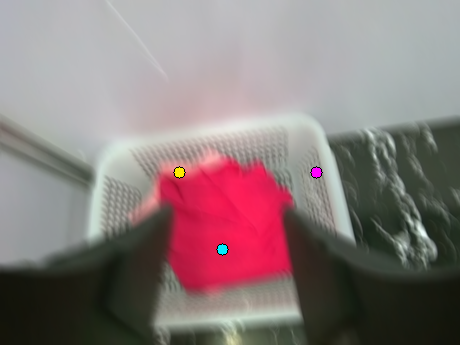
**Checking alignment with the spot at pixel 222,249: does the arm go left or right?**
left

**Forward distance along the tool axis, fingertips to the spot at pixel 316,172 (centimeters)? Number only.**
18.2

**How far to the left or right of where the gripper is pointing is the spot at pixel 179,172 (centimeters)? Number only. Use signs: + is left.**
8.4

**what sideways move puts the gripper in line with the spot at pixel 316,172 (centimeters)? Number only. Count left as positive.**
-12.3

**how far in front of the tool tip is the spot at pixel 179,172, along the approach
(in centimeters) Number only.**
21.8

